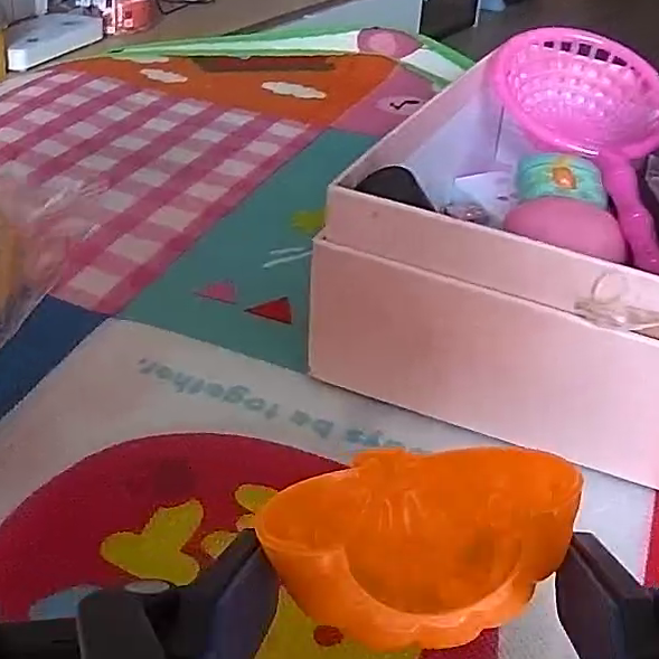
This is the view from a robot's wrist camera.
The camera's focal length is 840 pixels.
**If you push the pink box near column 639, row 379 toward the centre of the photo, on which side of it are you, right or left?**
right

**If I push the pink box near column 639, row 379 from its left side, will it move away from the centre or toward the centre of the photo?**
away from the centre

